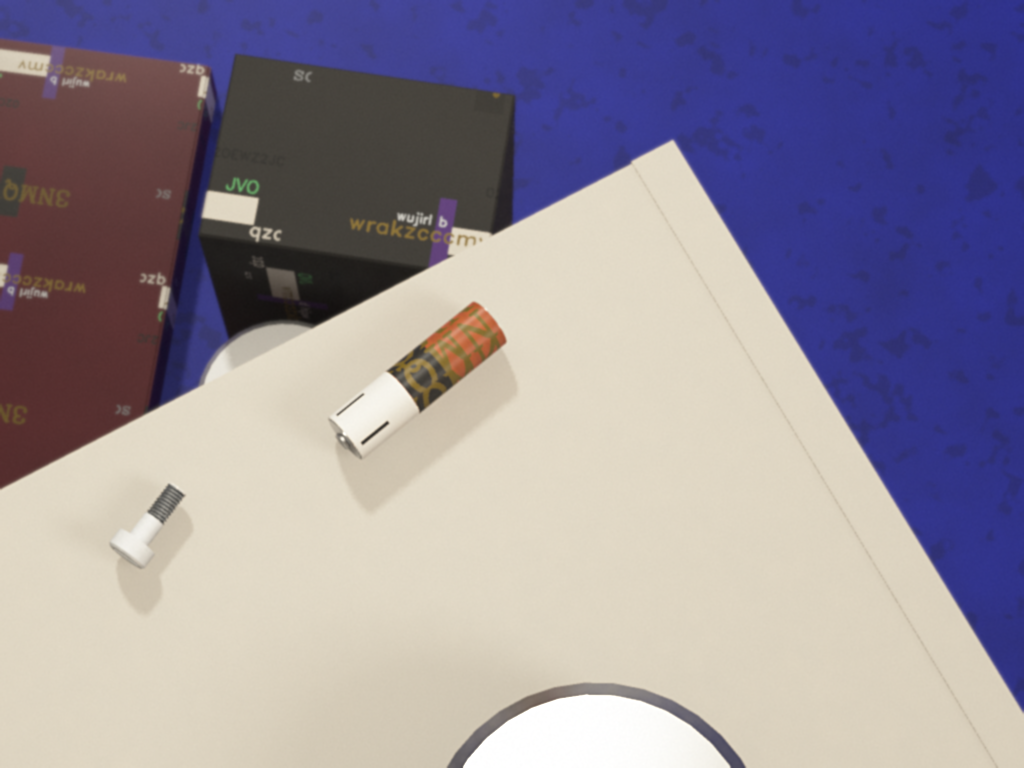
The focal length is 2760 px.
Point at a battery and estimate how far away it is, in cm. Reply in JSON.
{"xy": [417, 380], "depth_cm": 71.8}
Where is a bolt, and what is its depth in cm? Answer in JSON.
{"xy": [147, 528], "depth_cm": 71.1}
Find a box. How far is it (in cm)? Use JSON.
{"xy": [346, 186], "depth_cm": 89.4}
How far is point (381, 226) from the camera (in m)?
0.890
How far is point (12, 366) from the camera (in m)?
1.034
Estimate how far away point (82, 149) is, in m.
1.060
